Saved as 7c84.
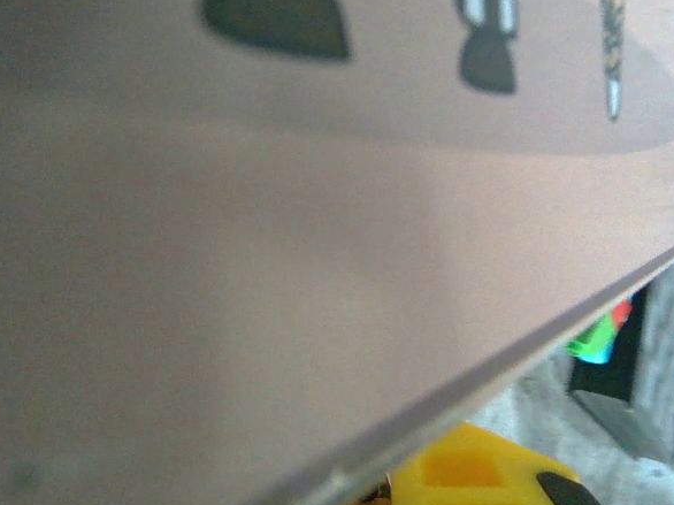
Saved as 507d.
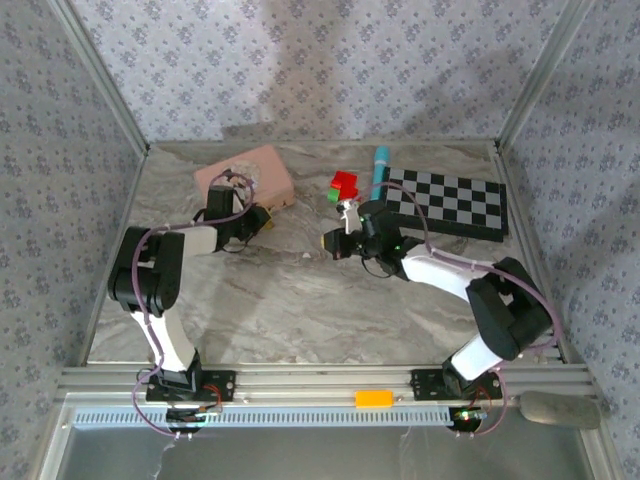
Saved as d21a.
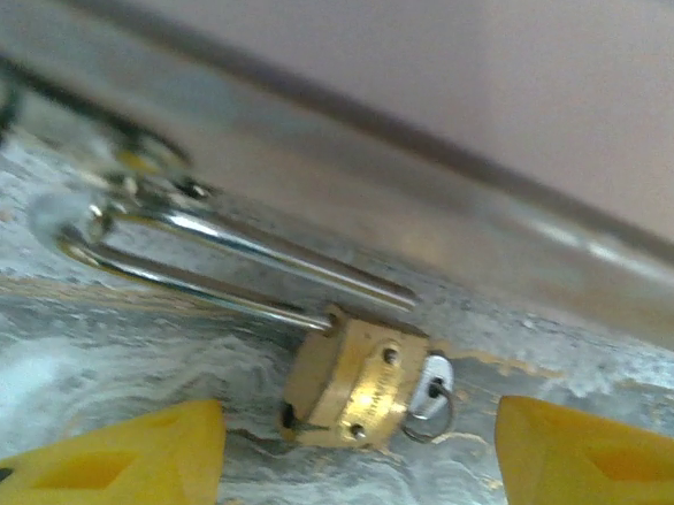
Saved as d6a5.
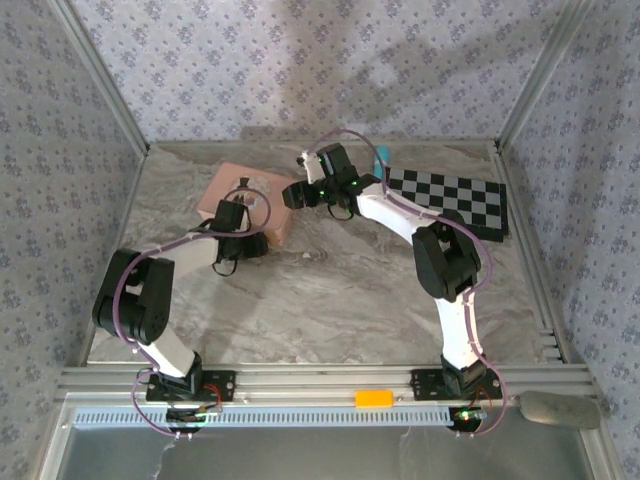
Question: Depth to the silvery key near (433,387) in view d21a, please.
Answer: Roughly 0.115 m from the viewpoint.

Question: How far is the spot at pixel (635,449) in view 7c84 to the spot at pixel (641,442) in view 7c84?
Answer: Close to 0.055 m.

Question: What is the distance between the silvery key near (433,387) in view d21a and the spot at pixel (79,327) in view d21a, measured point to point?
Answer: Approximately 0.085 m.

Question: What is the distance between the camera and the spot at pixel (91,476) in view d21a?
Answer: The depth is 0.073 m.

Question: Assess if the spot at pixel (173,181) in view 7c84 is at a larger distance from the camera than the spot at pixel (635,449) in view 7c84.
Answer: no

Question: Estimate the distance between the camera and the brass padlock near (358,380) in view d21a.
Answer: Looks like 0.100 m.

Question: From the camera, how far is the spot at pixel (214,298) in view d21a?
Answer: Close to 0.104 m.

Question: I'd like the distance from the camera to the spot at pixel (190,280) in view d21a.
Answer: Roughly 0.103 m from the viewpoint.

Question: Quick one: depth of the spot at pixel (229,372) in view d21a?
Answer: That's 0.106 m.

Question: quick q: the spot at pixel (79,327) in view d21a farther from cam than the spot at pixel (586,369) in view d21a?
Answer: no

